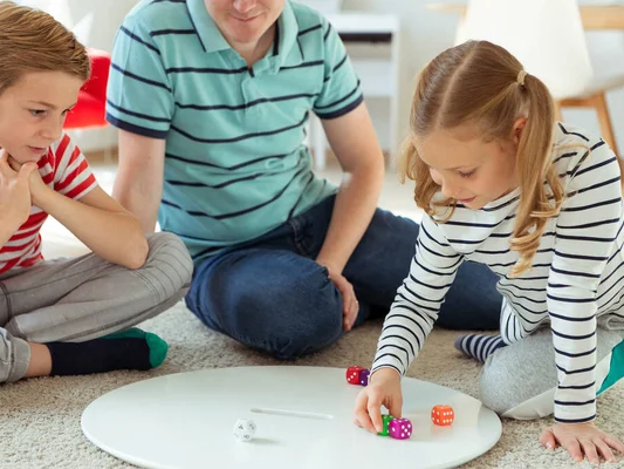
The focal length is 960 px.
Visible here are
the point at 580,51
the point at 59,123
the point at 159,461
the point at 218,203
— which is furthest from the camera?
the point at 580,51

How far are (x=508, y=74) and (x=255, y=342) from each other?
0.63 m

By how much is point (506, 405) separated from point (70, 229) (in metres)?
0.66

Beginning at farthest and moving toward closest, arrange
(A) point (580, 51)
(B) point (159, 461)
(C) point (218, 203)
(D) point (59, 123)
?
1. (A) point (580, 51)
2. (C) point (218, 203)
3. (D) point (59, 123)
4. (B) point (159, 461)

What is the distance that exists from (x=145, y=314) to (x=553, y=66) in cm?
166

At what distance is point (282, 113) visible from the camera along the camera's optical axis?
1.55 m

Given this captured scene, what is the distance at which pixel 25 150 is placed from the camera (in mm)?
1318

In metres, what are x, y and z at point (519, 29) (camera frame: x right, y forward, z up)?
(0.58, 2.67, 0.57)

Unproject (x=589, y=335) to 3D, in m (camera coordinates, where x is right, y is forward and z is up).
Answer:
(0.33, 1.13, -0.12)

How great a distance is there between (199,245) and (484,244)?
0.57m

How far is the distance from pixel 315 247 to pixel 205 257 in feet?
0.62

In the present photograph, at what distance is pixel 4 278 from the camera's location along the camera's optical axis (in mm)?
1485

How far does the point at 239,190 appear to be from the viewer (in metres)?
1.54

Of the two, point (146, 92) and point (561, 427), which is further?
point (146, 92)

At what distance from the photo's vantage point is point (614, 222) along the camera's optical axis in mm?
1119

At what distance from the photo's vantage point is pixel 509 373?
4.10 feet

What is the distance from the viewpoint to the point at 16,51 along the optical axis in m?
1.28

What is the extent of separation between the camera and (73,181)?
1.43m

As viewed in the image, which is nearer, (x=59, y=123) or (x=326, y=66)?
(x=59, y=123)

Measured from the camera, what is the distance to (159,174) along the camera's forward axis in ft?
4.85

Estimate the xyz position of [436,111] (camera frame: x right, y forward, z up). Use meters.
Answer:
(0.14, 1.06, 0.14)

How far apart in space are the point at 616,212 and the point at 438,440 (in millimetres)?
338
